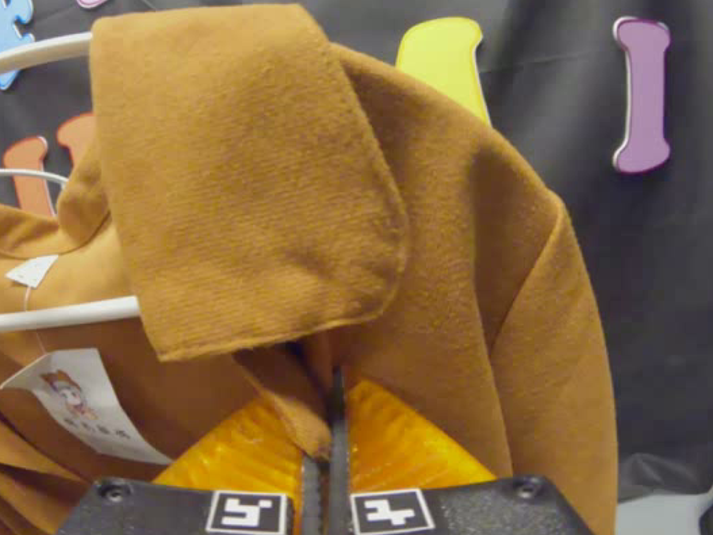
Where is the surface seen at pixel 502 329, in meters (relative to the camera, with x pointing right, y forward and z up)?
(0.050, 0.143, -0.026)

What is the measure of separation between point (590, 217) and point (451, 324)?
0.650 meters

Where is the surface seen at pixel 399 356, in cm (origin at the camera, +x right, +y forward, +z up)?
(1.4, 13.2, -3.2)

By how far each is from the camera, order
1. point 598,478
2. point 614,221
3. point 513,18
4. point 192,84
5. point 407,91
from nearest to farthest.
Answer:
point 192,84 < point 407,91 < point 598,478 < point 513,18 < point 614,221

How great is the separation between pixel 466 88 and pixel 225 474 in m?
0.653

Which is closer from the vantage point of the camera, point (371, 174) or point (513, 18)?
point (371, 174)

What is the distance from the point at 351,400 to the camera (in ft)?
0.430

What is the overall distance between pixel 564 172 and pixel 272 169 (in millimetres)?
656

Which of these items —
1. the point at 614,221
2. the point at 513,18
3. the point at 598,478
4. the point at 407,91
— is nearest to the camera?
the point at 407,91

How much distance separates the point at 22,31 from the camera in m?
0.625

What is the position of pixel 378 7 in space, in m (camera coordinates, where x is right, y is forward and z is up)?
(0.044, 0.579, 0.467)

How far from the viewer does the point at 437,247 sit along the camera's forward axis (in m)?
0.120

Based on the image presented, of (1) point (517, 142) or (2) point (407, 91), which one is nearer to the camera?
(2) point (407, 91)

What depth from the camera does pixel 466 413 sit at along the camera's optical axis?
139mm

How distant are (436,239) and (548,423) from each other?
10.1 centimetres

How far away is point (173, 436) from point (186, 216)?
11.3 centimetres

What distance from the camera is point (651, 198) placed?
63.1 cm

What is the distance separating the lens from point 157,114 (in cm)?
8.6

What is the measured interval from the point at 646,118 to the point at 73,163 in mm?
1084

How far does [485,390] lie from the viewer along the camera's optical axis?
13.8 cm

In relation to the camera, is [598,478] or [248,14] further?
[598,478]

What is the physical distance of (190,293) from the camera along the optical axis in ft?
0.293

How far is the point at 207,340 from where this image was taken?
89 mm
